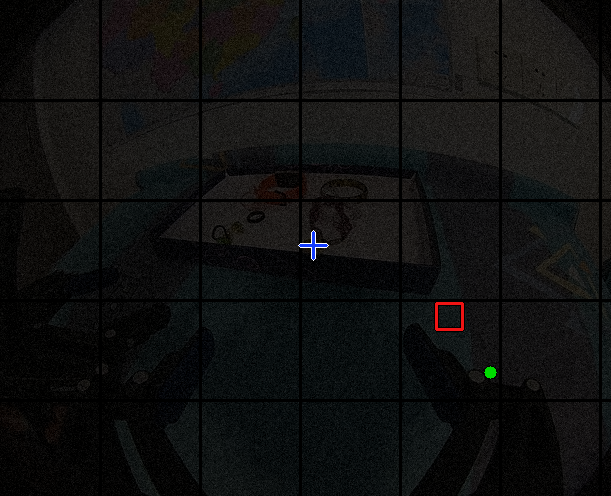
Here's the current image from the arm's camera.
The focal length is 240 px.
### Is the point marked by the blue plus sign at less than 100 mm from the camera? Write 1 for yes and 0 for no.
0

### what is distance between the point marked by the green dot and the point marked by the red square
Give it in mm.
56

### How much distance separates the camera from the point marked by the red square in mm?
150

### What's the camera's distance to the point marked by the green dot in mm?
109

